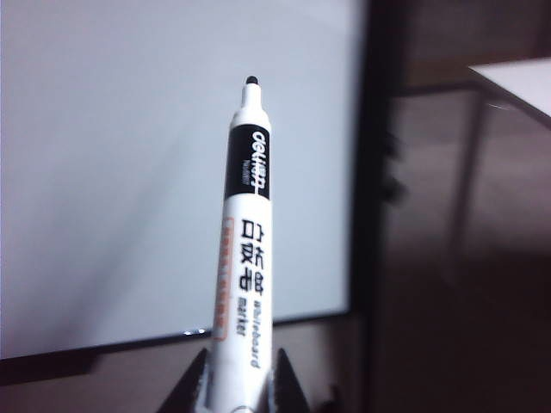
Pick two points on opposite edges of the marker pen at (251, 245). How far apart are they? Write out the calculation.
Actual size ≈ 1.4 cm
Edges: (220, 243), (271, 247)
Size in the image = √((271 − 220)² + (247 − 243)²) = 51 px
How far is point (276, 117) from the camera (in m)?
0.35
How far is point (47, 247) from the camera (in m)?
0.41
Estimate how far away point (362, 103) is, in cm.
35.1
